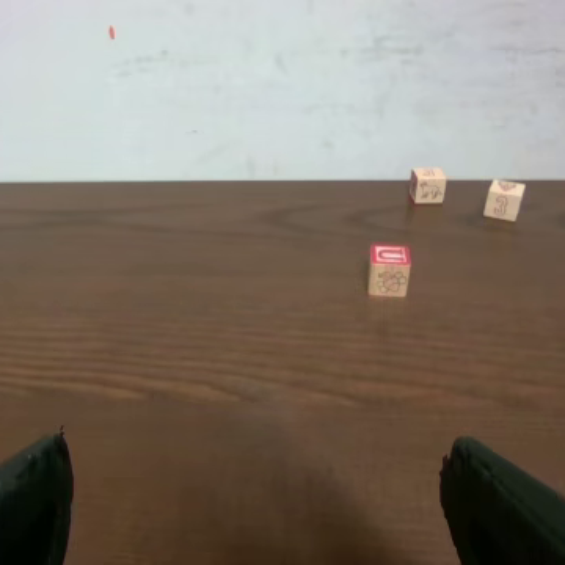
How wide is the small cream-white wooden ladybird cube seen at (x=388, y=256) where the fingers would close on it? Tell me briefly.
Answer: I'd say 1.2 in.
